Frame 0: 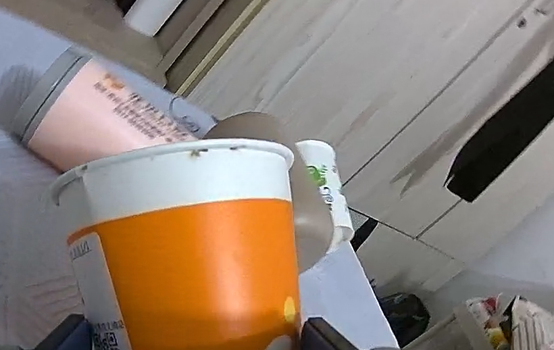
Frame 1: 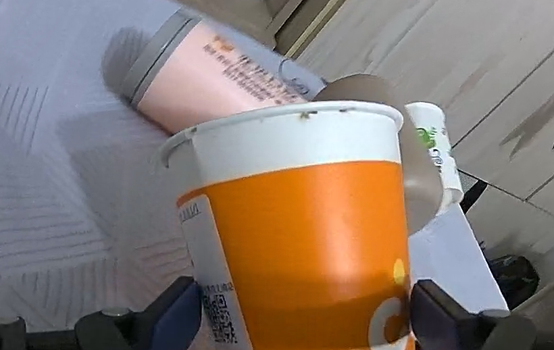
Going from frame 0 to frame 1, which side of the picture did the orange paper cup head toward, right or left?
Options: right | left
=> right
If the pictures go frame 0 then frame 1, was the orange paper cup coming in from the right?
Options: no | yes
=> no
